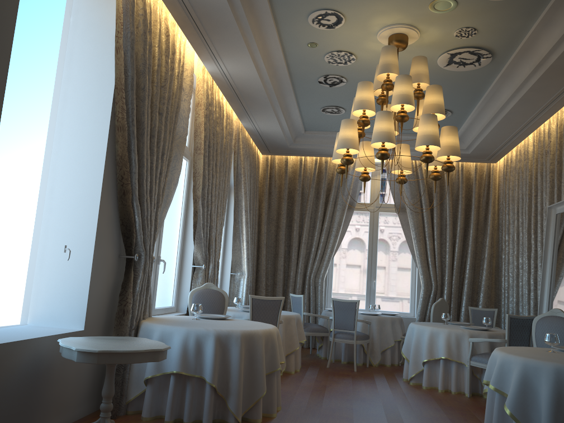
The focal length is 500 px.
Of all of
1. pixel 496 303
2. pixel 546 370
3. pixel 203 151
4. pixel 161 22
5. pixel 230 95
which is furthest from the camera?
pixel 496 303

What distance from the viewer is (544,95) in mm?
6737

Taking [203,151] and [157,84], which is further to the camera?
[203,151]

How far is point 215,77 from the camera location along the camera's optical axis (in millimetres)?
6938

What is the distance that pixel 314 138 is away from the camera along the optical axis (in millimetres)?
10050

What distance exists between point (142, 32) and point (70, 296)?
102 inches

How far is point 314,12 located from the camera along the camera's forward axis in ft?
18.2

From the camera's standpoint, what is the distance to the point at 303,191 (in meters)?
10.9

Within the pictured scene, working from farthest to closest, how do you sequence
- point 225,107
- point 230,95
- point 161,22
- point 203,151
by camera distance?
point 225,107 > point 230,95 > point 203,151 > point 161,22

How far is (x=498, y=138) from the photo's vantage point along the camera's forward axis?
8695mm

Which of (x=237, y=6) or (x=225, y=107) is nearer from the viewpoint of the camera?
(x=237, y=6)

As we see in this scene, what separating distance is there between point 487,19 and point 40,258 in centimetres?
521

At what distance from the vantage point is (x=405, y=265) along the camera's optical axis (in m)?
16.9

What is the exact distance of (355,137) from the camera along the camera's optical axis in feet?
17.7

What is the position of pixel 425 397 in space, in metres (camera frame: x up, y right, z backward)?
(-2.34, 1.81, -6.23)

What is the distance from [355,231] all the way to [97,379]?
13452 mm

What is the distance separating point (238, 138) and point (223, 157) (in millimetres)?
1322

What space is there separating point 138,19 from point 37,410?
11.7 feet

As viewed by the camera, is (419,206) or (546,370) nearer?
(546,370)

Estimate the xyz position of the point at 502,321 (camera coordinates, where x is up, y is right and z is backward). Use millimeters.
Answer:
(-2120, 4273, -9581)

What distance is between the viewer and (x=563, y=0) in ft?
16.2

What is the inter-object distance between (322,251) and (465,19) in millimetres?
5870

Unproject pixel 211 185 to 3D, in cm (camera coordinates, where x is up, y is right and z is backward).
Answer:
(39, -104, -733)
